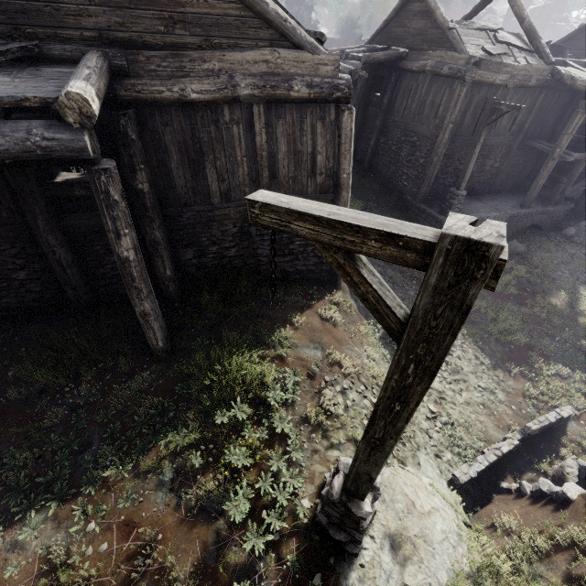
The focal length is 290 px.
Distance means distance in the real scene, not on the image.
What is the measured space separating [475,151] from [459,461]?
12.1 metres

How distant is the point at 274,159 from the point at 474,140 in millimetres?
10398

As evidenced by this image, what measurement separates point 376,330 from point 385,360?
1.28 metres

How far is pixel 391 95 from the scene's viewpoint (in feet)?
53.2

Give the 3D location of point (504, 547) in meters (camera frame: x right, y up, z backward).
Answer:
(3.69, -4.44, -5.12)

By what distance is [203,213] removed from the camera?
7.18 metres

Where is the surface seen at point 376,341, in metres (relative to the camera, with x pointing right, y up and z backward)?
(2.62, -1.53, -9.18)

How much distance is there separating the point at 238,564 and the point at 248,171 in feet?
23.5

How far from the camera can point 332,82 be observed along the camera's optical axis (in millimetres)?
6246

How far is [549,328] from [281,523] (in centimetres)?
1284

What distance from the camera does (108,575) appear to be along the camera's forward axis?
3.84 metres

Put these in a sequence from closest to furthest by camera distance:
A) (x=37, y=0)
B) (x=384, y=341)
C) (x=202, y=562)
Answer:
(x=202, y=562) < (x=37, y=0) < (x=384, y=341)

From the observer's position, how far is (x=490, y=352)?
1037 cm

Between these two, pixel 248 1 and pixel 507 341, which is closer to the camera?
pixel 248 1

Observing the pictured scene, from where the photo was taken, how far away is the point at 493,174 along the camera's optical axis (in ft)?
53.3

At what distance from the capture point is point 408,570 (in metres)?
4.12

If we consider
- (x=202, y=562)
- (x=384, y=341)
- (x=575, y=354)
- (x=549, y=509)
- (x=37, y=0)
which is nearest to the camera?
(x=202, y=562)

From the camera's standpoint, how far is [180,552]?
13.3ft

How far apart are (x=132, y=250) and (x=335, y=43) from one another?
54.5 m

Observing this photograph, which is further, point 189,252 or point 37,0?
point 189,252

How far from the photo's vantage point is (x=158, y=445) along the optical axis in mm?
5121

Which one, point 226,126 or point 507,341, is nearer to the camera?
point 226,126

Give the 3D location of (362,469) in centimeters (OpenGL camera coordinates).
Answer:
(75, -190, -316)
